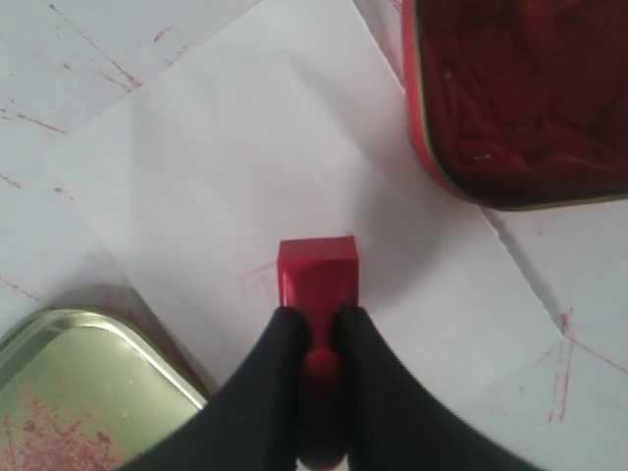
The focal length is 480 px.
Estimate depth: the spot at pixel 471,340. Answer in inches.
around 6.2 inches

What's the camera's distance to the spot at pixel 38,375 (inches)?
around 6.1 inches

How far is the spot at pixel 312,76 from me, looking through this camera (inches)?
around 5.8 inches

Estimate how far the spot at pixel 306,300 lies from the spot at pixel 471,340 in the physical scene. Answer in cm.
around 7.3 centimetres

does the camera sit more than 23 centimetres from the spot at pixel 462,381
nope

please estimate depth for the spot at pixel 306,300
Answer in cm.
around 10.9 centimetres

